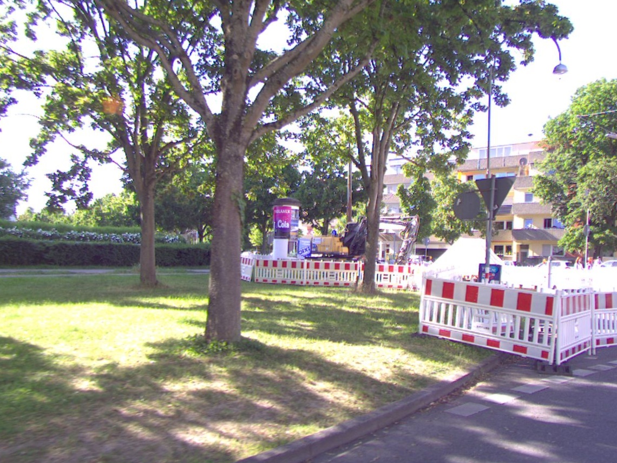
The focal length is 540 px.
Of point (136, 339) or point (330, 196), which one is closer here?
point (136, 339)

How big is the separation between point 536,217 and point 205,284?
49.2m

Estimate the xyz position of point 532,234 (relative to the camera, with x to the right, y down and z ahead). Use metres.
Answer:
(23.72, 0.36, 57.99)

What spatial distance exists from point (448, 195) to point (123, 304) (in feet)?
162

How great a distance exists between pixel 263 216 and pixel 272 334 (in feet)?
130

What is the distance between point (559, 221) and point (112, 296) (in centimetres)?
5936

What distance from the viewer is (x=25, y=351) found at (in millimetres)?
6775

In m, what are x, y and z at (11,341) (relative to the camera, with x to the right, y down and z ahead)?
(-4.23, 1.51, 7.44)

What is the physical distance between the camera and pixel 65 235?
32.8 metres

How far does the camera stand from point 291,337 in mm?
8235

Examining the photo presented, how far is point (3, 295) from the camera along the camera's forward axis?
1329 centimetres

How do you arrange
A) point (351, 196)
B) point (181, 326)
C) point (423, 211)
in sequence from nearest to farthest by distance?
1. point (181, 326)
2. point (423, 211)
3. point (351, 196)

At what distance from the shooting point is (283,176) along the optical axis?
49.2 metres

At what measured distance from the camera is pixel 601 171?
4734 cm

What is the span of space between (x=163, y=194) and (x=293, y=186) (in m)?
28.4

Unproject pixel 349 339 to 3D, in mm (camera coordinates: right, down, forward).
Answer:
(635, 1602, 8262)

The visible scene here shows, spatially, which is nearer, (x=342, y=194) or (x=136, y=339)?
(x=136, y=339)

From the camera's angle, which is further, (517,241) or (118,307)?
(517,241)

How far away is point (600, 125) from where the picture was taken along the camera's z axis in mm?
47705

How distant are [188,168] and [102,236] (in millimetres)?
31574

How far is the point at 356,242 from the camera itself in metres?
30.4

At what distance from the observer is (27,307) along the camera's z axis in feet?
35.9

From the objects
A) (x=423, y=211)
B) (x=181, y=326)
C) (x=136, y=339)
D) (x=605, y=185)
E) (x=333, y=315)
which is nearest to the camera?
(x=136, y=339)
